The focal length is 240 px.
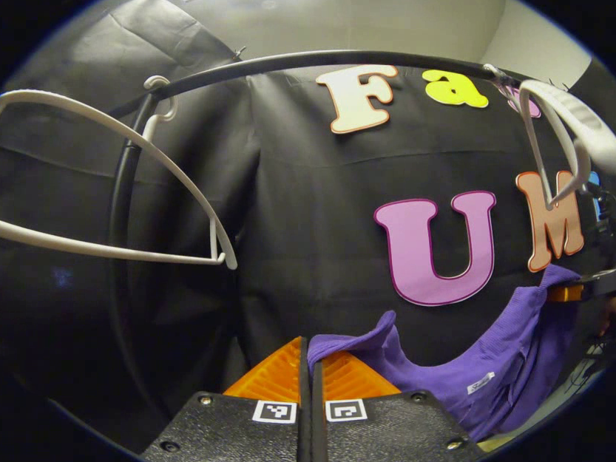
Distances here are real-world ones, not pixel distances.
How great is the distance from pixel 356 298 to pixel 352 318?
0.158 feet

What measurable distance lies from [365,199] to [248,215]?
0.869ft

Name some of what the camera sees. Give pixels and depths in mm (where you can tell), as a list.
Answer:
- black rail (310, 58): 147 mm
- hanger (569, 131)

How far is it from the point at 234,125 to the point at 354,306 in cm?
55.6

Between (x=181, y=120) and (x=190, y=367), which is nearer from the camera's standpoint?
(x=190, y=367)

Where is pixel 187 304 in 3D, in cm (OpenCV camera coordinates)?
(-19.7, 13.8, 33.4)

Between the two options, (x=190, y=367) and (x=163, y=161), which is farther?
(x=190, y=367)

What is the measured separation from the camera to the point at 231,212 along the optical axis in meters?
0.47

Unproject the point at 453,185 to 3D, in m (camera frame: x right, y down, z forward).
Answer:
(0.336, -0.118, 0.463)

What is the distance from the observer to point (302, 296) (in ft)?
1.53

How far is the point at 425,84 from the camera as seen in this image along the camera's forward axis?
54.8cm

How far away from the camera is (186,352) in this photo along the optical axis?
30.2 centimetres

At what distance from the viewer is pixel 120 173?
5.47 inches

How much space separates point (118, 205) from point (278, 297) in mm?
384

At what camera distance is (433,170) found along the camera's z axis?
48.3 cm

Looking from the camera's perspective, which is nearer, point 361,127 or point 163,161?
point 163,161

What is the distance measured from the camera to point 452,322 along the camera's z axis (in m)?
0.41

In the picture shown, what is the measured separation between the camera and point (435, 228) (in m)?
0.46
